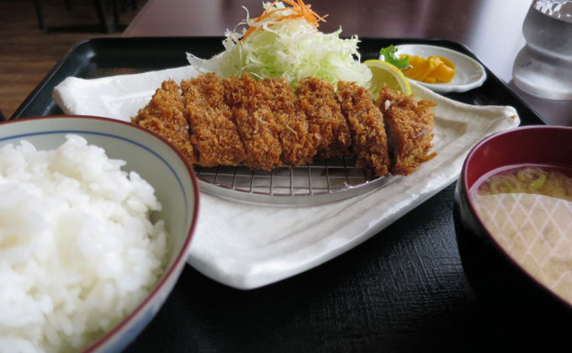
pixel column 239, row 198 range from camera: 272 millimetres
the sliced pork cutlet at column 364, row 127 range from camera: 288 millimetres
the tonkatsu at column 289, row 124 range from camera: 287 millimetres
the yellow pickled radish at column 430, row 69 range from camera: 396 millimetres
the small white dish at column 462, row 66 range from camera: 417 millimetres
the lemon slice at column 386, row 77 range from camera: 353 millimetres
